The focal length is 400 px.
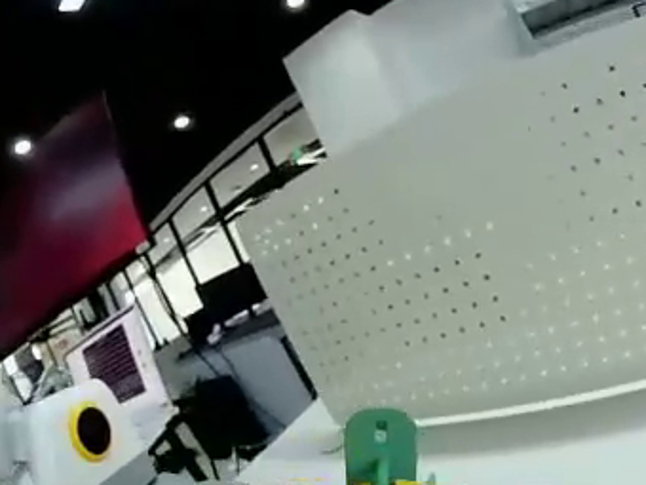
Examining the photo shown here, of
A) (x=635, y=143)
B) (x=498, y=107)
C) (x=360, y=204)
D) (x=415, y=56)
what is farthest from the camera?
(x=415, y=56)

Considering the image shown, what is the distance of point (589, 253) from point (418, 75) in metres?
2.711

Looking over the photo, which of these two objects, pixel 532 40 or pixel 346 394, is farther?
pixel 532 40

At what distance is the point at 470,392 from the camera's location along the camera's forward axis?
449 mm

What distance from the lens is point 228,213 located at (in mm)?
4871

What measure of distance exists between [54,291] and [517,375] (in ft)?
2.796

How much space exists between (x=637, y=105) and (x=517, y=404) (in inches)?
14.43

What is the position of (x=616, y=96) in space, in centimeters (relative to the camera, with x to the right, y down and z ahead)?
(26.1, -14.9, 28.2)

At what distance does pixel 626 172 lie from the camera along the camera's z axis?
295 mm

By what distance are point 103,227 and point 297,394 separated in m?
1.861

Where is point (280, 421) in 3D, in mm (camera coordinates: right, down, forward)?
(-304, 1145, 2420)

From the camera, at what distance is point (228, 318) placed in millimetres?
2950

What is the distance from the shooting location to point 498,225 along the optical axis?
1.259ft

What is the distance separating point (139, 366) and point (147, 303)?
562.3 centimetres

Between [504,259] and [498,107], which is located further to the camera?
[504,259]

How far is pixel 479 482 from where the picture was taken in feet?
1.094

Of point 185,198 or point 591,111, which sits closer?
point 591,111

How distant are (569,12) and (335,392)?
8.300 ft

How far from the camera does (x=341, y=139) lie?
2960 millimetres

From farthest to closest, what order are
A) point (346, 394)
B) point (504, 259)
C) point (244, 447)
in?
point (244, 447)
point (346, 394)
point (504, 259)

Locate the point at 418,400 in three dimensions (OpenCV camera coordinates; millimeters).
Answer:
(126, 211, 497)

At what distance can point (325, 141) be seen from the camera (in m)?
3.033

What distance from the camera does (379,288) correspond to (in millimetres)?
487
